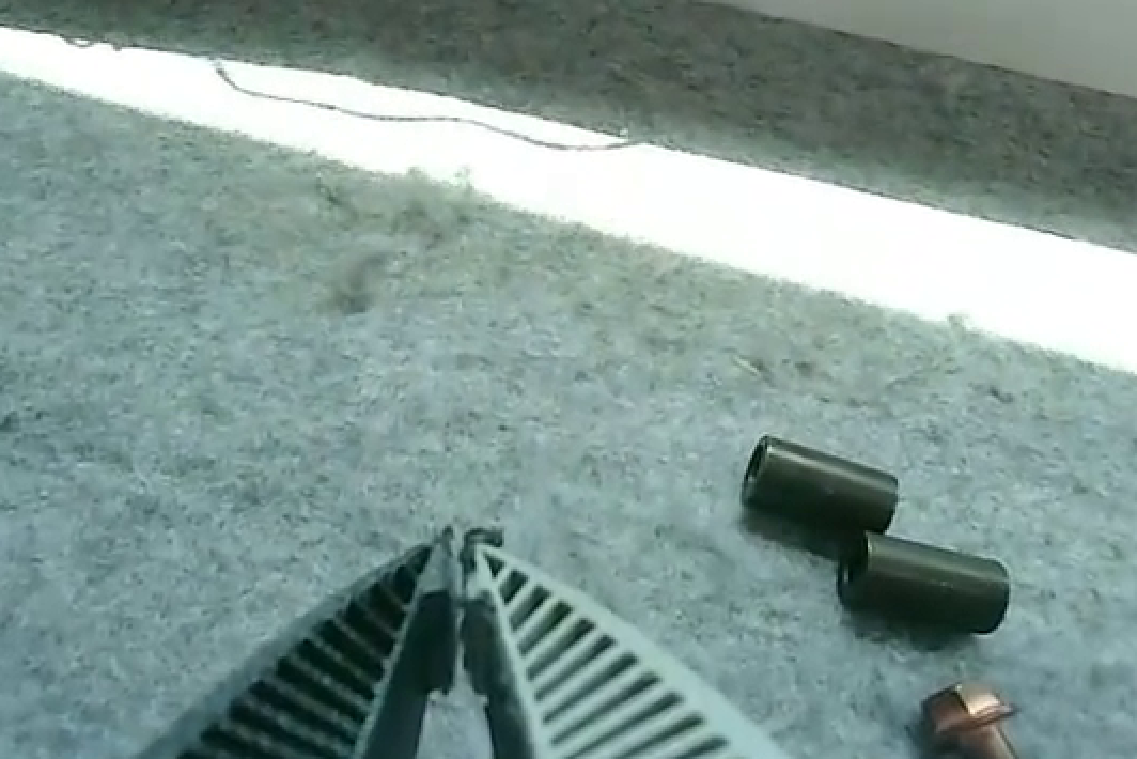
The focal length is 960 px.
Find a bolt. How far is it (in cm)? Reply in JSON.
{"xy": [962, 715], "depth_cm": 20.3}
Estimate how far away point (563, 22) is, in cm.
39.3
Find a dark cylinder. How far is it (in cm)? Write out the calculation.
Location: (905, 580)
Endpoints: (916, 622), (931, 548)
Size in the image = sqrt((931 - 916)^2 + (622 - 548)^2) = 76 px
Physical size: about 1.8 cm
Distance = focal length * physical size / size in the image = 960 * 1.8 / 76 = 22.7 cm
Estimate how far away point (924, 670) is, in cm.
22.5
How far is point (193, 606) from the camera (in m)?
0.210
